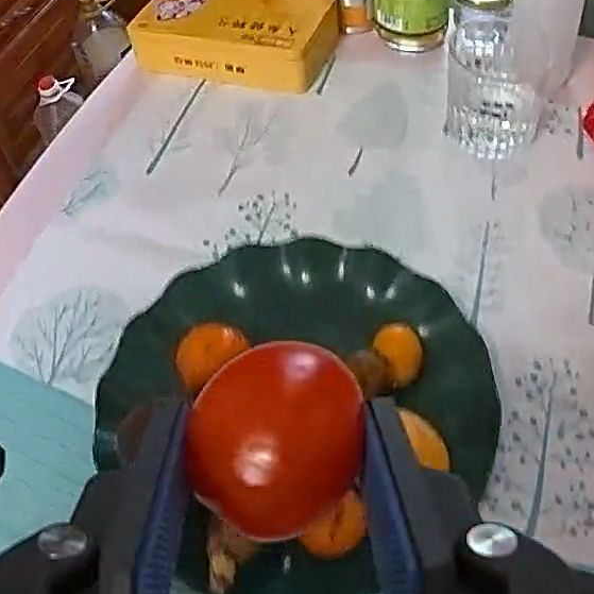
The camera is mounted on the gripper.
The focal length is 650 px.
If a torch held at the camera lights two identical objects, which ends up lit more weakly, the orange-yellow fruit @ <397, 343> or the large red tomato @ <279, 420>? Return JSON.
Answer: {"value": "the orange-yellow fruit"}
Does nudging the orange-yellow fruit @ <397, 343> on its right side, as the camera sees it, move it farther or closer, relative to the large red tomato @ <279, 420>? Return JSON.
Answer: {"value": "closer"}
Compared with the large red tomato @ <279, 420>, does the small orange fruit @ <208, 343> need the focus ring turned more toward minimum focus? Return JSON.
Answer: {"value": "no"}
Panning which way, left or right, would bring the orange-yellow fruit @ <397, 343> through the centre of the view before it exits? Return JSON.
Answer: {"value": "right"}
